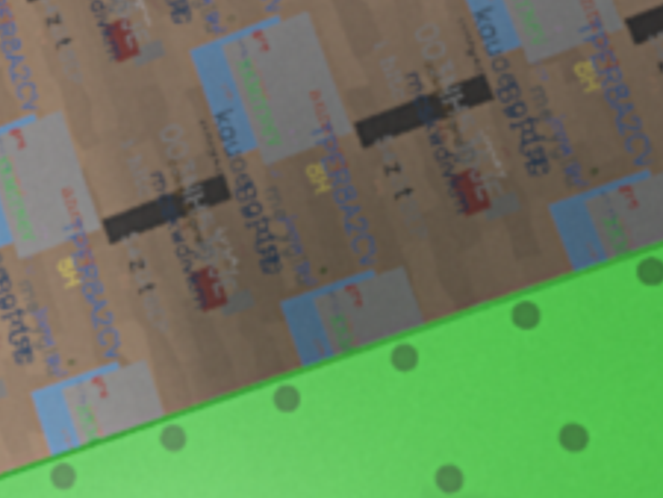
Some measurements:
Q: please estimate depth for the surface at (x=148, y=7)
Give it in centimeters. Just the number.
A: 119.9
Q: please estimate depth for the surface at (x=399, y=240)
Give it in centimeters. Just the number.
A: 116.3
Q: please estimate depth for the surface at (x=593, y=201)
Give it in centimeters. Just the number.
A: 115.0
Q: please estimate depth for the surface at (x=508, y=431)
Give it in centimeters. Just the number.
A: 36.9
